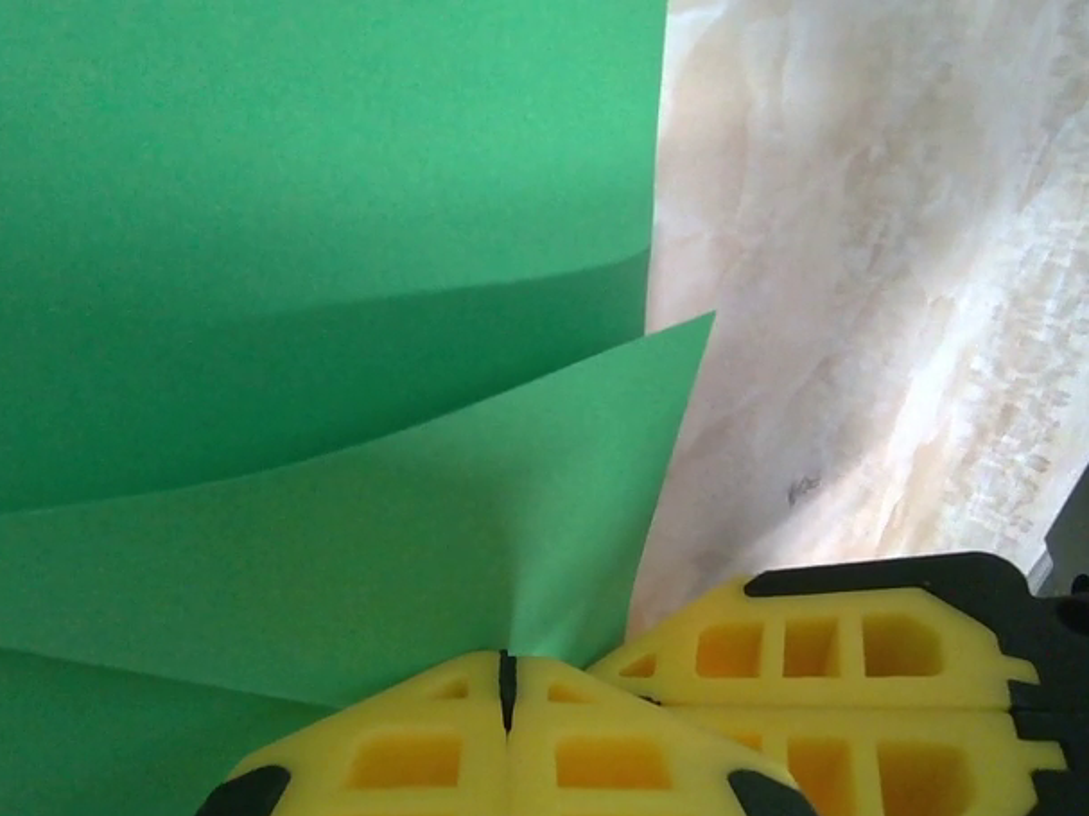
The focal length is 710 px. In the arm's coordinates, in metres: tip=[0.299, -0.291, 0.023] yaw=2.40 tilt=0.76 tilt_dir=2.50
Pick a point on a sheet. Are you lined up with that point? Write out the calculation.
Sheet: at (302, 199)
Where the gripper would land if it went straight down: (468, 663)
Gap right in the picture: about -0.018 m
Gap up in the picture: about 0.063 m
Picture right, in the arm's axes = (cos(yaw), sin(yaw)) = (cos(2.40), sin(2.40)) = (-0.737, 0.675)
Picture up, in the arm's axes = (-sin(yaw), cos(yaw)) = (-0.675, -0.737)
Move = gap right * picture right + gap up * picture up = -0.018 * (-0.737, 0.675) + 0.063 * (-0.675, -0.737) = (-0.029, -0.059) m
New position = tip + move = (0.299, -0.291) + (-0.029, -0.059) = (0.270, -0.350) m
Length of the move = sqrt((-0.029)^2 + (-0.059)^2) = 0.066 m
Lined up (within 0.02 m)? 0.066 >= 0.02, so no
